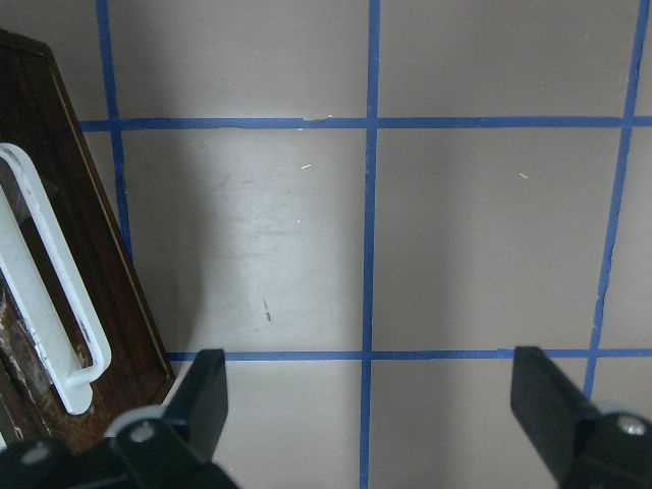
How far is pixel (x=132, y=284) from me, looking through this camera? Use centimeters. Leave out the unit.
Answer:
45.8
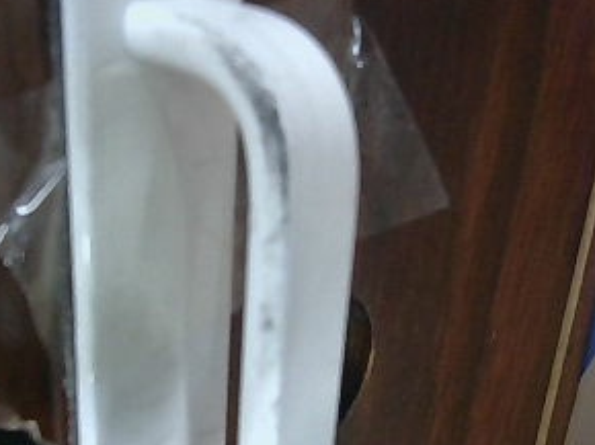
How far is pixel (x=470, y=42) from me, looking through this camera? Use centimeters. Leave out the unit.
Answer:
19.0
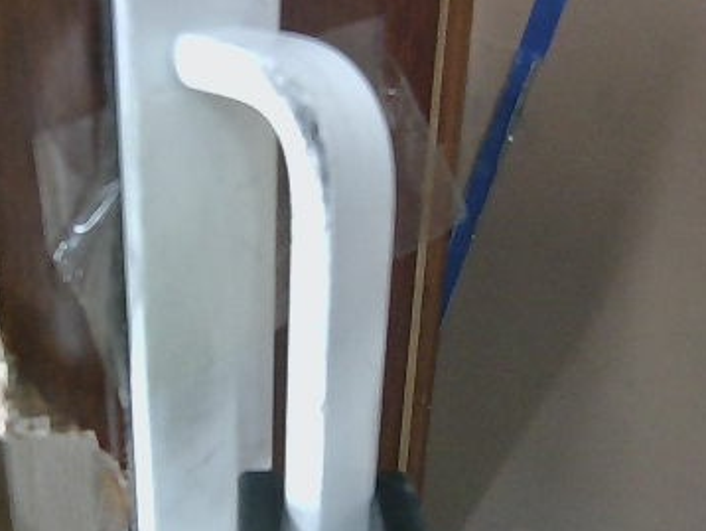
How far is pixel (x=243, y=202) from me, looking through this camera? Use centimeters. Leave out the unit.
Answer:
13.5
